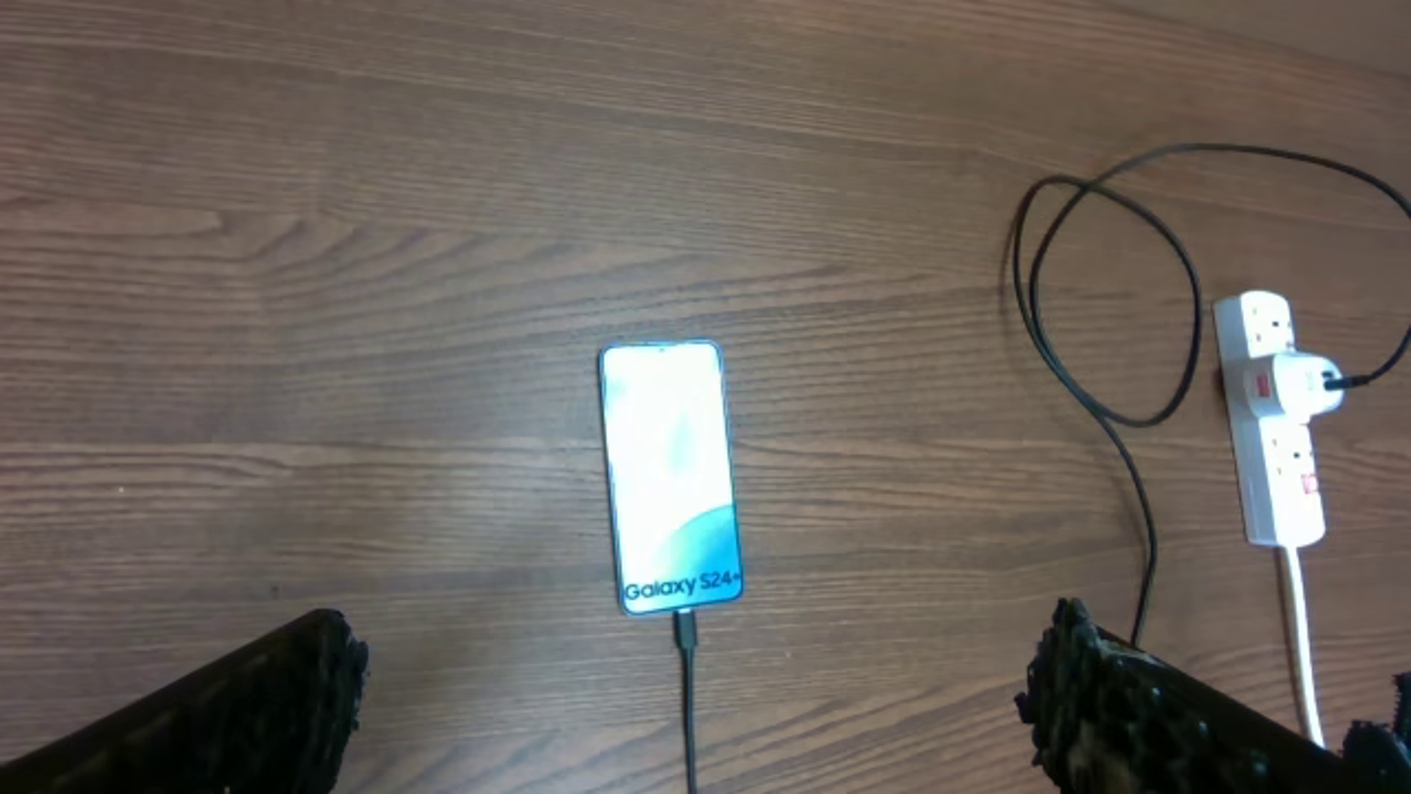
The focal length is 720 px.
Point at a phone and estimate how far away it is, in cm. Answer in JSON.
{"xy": [664, 376], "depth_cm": 43.4}
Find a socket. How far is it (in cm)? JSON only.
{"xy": [1275, 395], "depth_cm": 54.1}
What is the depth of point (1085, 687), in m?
0.087
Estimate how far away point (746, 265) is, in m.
0.471
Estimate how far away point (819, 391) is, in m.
0.475
